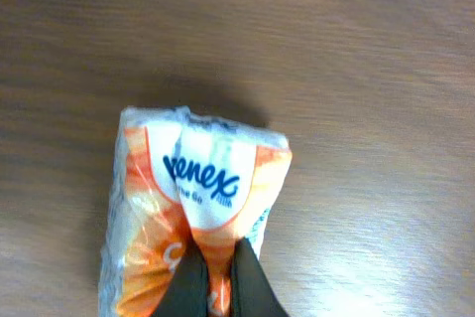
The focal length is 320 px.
What left-right shift would put the TCP in line with the packet?
-> 0.005 m to the left.
vertical gripper-frame offset to the packet?
[A] 0.032 m down [B] 0.032 m up
-> [B]
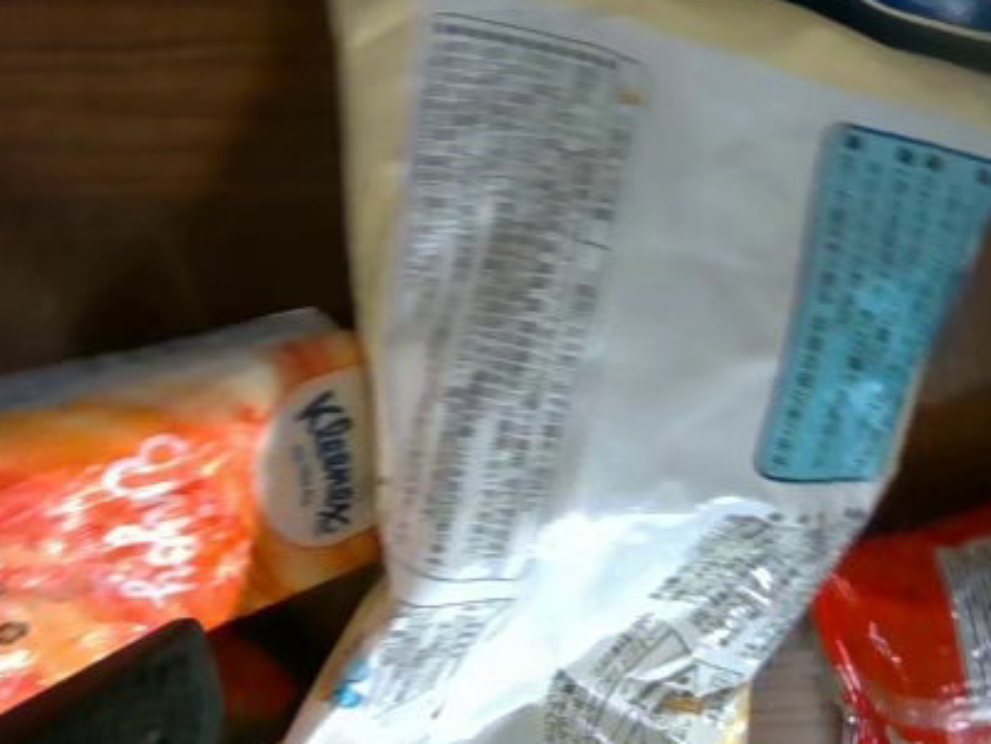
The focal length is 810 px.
What left-right shift would put the TCP in line with the packet near (678, 179)?
-> 0.010 m to the right.
vertical gripper-frame offset to the packet near (678, 179)?
[A] 0.045 m down [B] 0.045 m up
-> [B]
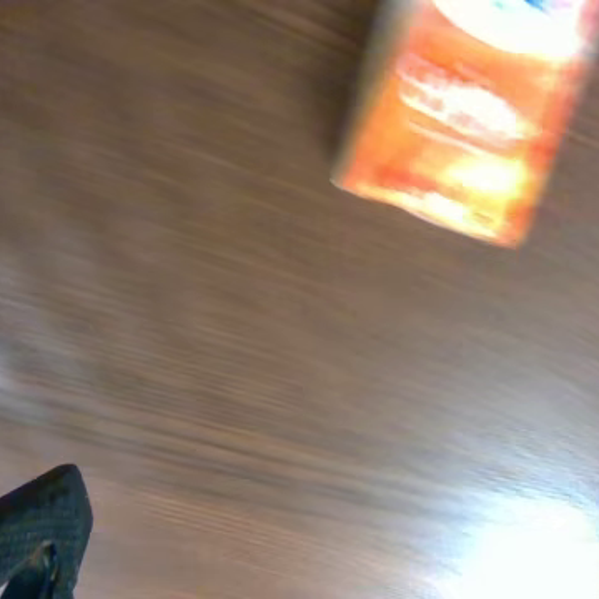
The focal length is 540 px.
What left-right shift would put the TCP in line with the small orange box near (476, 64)?
[A] 0.032 m to the left [B] 0.032 m to the right
-> [B]
vertical gripper-frame offset to the small orange box?
[A] 0.066 m down [B] 0.066 m up
-> [B]
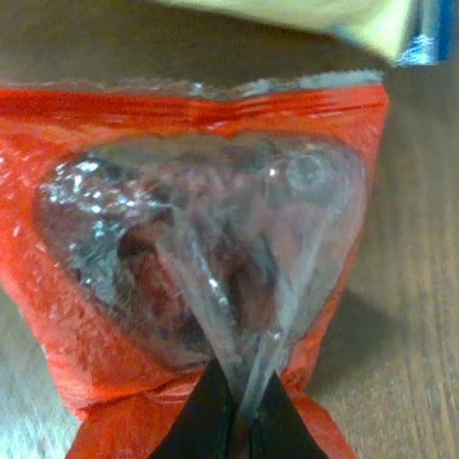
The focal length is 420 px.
What left-right shift would put the TCP in line with the packet near (157, 198)?
[A] 0.022 m to the left [B] 0.022 m to the right
-> [A]
vertical gripper-frame offset to the packet near (157, 198)?
[A] 0.031 m up [B] 0.031 m down
-> [A]
